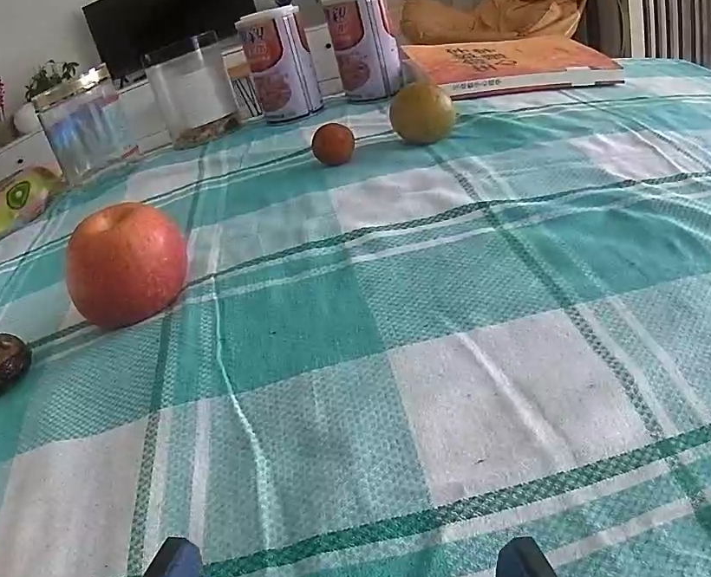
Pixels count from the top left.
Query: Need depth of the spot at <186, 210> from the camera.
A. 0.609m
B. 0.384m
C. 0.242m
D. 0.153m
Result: B
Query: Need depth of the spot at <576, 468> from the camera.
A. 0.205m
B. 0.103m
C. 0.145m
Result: C
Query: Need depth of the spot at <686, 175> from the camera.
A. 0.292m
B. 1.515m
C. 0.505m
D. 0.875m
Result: A
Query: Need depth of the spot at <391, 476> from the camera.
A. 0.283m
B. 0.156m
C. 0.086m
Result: B
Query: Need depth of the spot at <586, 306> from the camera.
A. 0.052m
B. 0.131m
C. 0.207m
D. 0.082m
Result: C
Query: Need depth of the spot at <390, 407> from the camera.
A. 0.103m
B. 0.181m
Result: B
